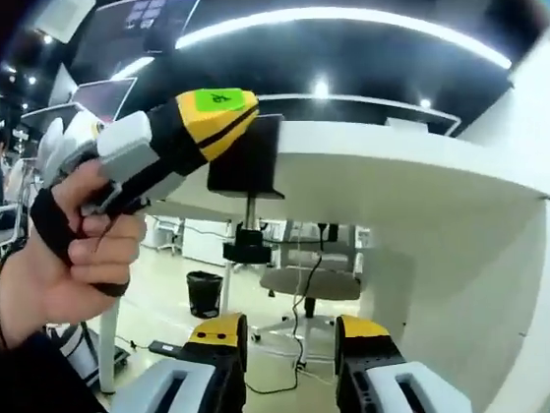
[INFO] more remote of the bench at (410, 191) and pixel (367, 68): pixel (367, 68)
[INFO] d(the bench at (410, 191), the clamp at (248, 181)) (centimetres): 15.4
[INFO] the clamp at (248, 181) distance from lens (centimetres): 13.1
[INFO] pixel (426, 67) camera distance (centimetres): 170.8
[INFO] larger camera distance pixel (317, 292) or pixel (139, 237): pixel (317, 292)
[INFO] nearer item, pixel (393, 169) vs pixel (198, 70): pixel (393, 169)
[INFO] true distance pixel (426, 67) to pixel (317, 292) (centimetres): 295.8
